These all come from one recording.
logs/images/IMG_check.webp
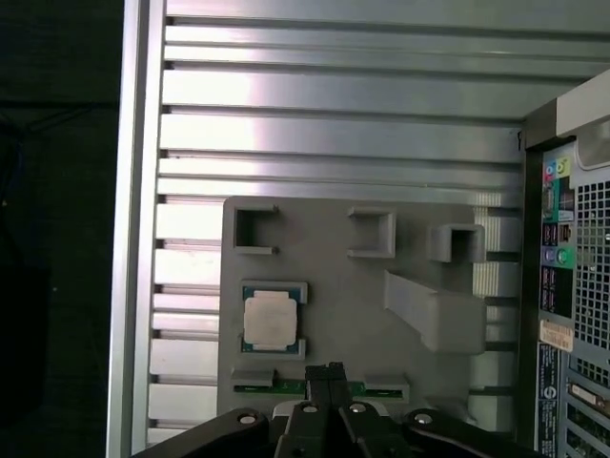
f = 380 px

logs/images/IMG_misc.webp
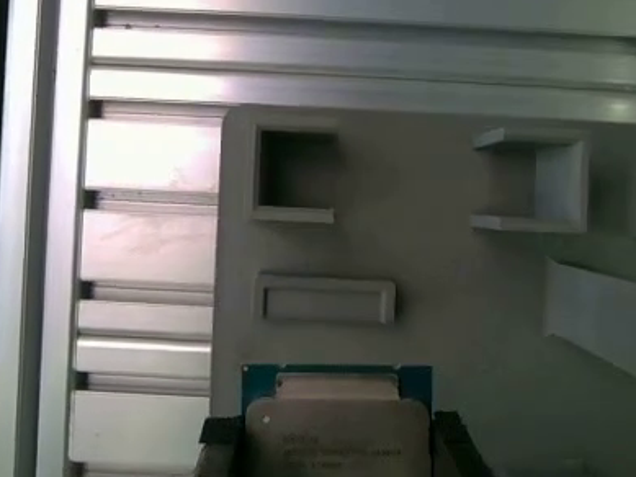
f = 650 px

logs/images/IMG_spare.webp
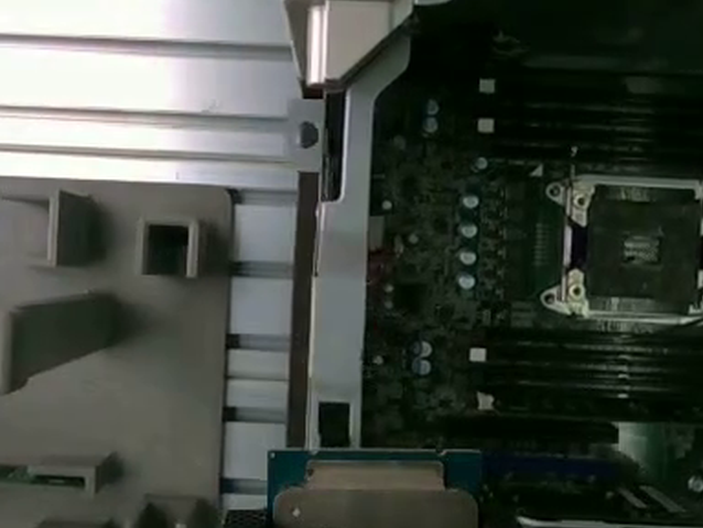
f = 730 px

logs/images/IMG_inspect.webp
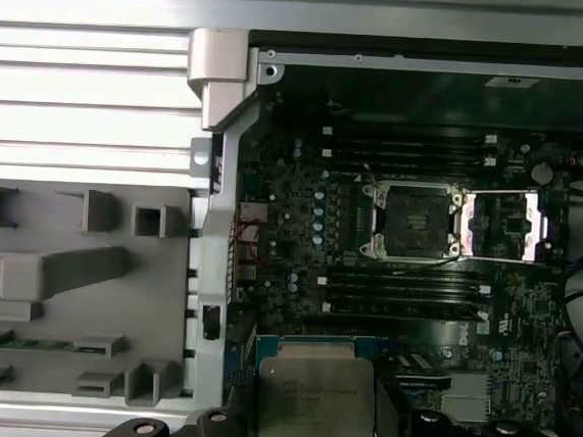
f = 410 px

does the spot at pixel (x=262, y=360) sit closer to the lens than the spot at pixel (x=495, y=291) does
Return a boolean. true
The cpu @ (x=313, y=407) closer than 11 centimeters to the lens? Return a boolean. false
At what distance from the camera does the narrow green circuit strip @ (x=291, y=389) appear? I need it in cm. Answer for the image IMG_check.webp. 31.7
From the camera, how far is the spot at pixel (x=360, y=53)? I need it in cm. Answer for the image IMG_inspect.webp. 23.1
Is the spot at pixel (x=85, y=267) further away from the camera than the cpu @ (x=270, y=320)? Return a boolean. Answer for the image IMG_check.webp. true
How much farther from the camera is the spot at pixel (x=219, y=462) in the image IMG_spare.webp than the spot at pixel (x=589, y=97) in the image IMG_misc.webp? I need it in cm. 10.9
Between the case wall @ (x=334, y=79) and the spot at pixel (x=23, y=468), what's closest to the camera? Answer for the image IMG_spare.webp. case wall @ (x=334, y=79)
